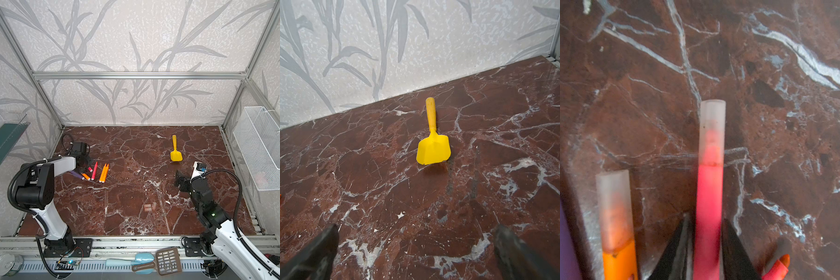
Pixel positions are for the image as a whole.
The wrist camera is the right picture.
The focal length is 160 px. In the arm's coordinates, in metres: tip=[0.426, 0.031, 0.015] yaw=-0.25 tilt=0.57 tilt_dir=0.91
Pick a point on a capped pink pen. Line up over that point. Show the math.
Capped pink pen: pixel (710, 184)
Spot straight below the gripper: (703, 230)
Offset right in the image ≈ 0.002 m
Offset up in the image ≈ 0.027 m
Image right, in the arm's axes = (cos(yaw), sin(yaw)) = (cos(-0.25), sin(-0.25)) = (0.969, -0.247)
Image up, in the arm's axes = (-sin(yaw), cos(yaw)) = (0.247, 0.969)
Move = offset right * image right + offset up * image up = 0.002 * (0.969, -0.247) + 0.027 * (0.247, 0.969) = (0.009, 0.026) m
New position = tip + move = (0.426, 0.031) + (0.009, 0.026) = (0.435, 0.057) m
Length of the move = sqrt(0.009^2 + 0.026^2) = 0.028 m
Lined up to begin with (within 0.02 m)? 0.028 >= 0.02, so no
